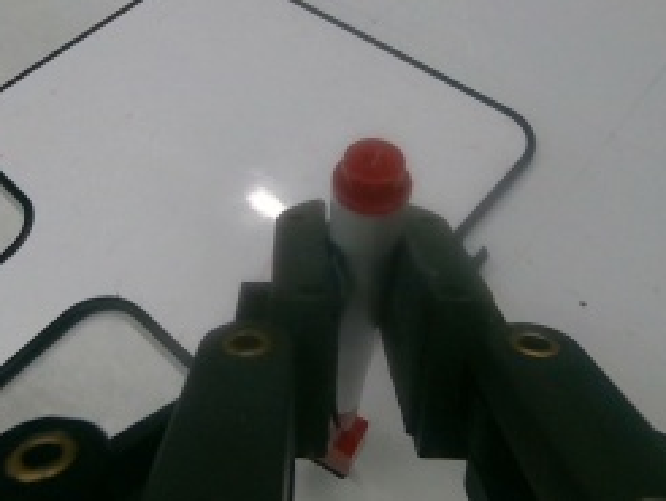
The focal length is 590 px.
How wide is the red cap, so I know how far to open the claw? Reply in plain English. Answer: Edge to edge, the red cap spans 1.1 cm.
